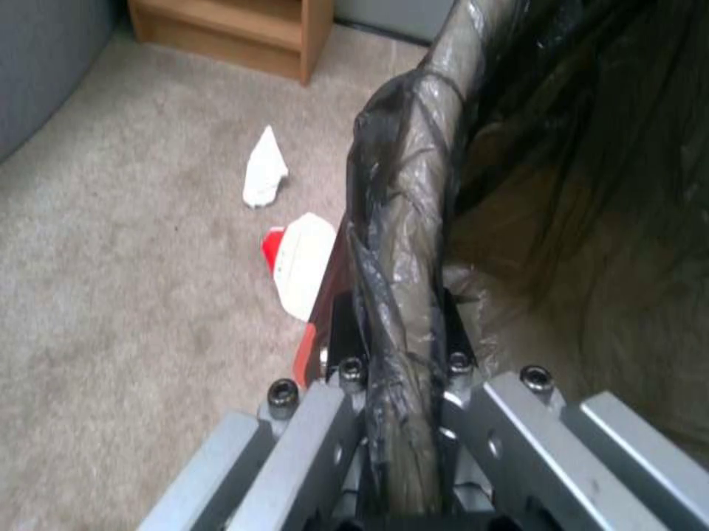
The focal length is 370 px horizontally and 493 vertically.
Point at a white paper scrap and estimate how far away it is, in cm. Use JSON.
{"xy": [265, 169], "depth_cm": 61.8}
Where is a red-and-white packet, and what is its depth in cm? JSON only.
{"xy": [299, 259], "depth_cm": 49.6}
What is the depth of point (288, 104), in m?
0.777
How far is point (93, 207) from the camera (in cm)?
54.1
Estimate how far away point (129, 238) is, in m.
0.525
